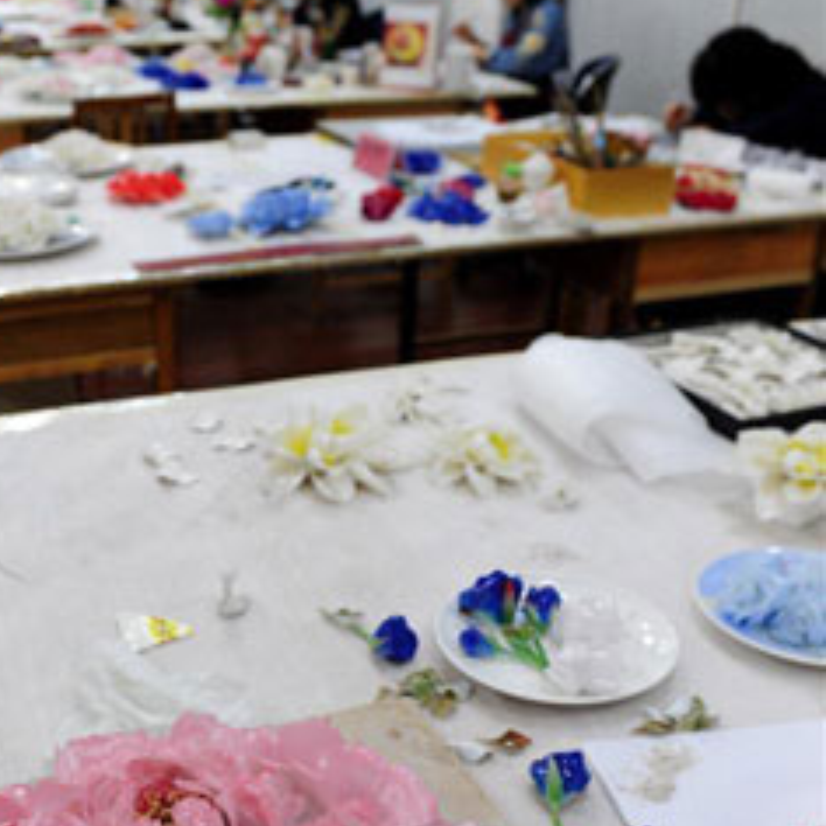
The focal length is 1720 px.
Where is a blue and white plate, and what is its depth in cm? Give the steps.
Pixel: (579, 649)
Endpoints: (446, 659), (677, 642)
Size in the image = √((677 − 446)² + (659 − 642)²) = 232 px
Physical size ≈ 16.9 cm
Distance = focal length × physical size / size in the image = 1720 × 16.9 / 232 = 125.3 cm
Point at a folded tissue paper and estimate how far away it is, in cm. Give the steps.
Pixel: (617, 411)
Endpoints: (523, 358), (736, 474)
Size in the image = √((736 − 523)² + (474 − 358)²) = 243 px
Physical size ≈ 21.1 cm
Distance = focal length × physical size / size in the image = 1720 × 21.1 / 243 = 149.3 cm
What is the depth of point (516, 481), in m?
1.463
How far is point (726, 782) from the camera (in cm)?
119.0
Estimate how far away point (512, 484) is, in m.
1.464
